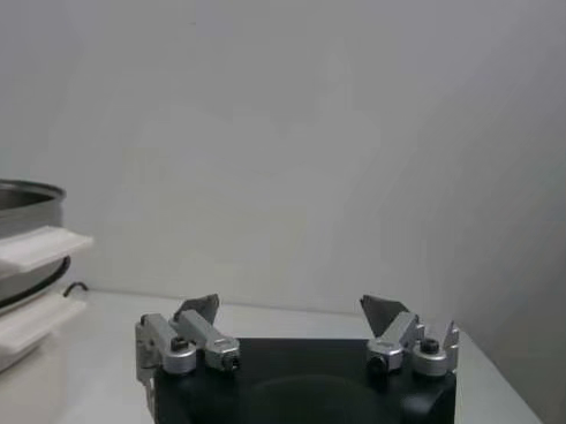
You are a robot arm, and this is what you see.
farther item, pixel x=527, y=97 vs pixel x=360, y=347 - pixel x=527, y=97
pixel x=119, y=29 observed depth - 60.9 cm
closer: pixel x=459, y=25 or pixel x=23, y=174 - pixel x=459, y=25
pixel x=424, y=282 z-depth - 63.7 cm
